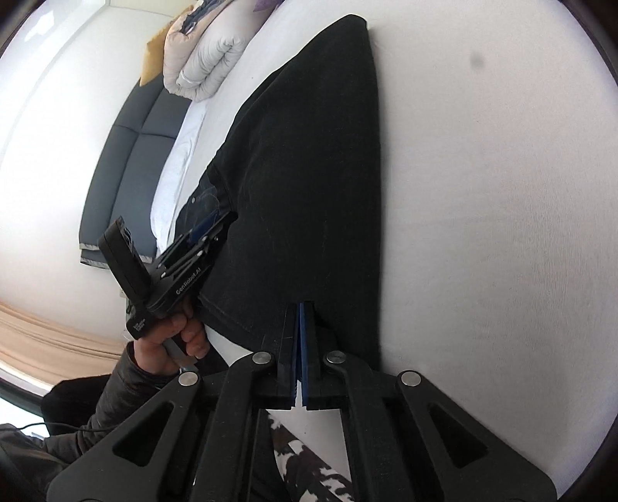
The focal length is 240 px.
Input: Check whether the distance from the camera to the spot at (352, 365) is below 5.3 cm. (yes/no)
Output: No
Input: How far does the spot at (355, 278) lie from the point of view of this shot in cm? Use a full sentence.
Output: The spot at (355, 278) appears at a camera distance of 11 cm.
Input: Compare the depth of the spot at (377, 183) and the spot at (138, 302). Which is farther? Use a full sentence.
Output: As for the spot at (377, 183) and the spot at (138, 302), the farther away is the spot at (138, 302).
Input: Distance of the spot at (164, 355) relative to the spot at (377, 183) in cm? Use a full sentence.
Output: The spot at (377, 183) and the spot at (164, 355) sit about 29 cm from each other.
Input: Using depth, how far is the spot at (138, 302) from the spot at (355, 289) in cm? Use a full sentence.
Output: In the real scene, the spot at (138, 302) and the spot at (355, 289) are separated by 23 cm, point to point.
Input: Of the spot at (306, 218) and the spot at (355, 289), which lies nearer to the camera? Use a full sentence.
Output: Between the spot at (355, 289) and the spot at (306, 218), the nearer to the camera turns out to be the spot at (355, 289).
Input: Length of the straight line joining the spot at (355, 278) and the spot at (306, 218) in cm? Use a full sentence.
Output: Taking depth into account, the spot at (355, 278) and the spot at (306, 218) are 4 cm apart.
